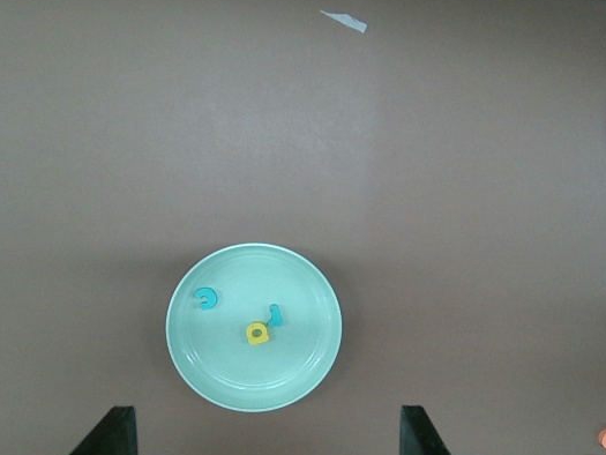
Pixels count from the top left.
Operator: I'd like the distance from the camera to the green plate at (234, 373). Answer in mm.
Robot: Approximately 523 mm.
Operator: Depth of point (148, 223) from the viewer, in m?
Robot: Depth: 0.50 m.
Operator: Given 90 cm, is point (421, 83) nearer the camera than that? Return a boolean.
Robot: True
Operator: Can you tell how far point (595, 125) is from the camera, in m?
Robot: Somewhere near 0.54 m.
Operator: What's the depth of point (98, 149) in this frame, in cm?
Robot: Looks like 49 cm.
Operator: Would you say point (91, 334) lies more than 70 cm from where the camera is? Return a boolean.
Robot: False
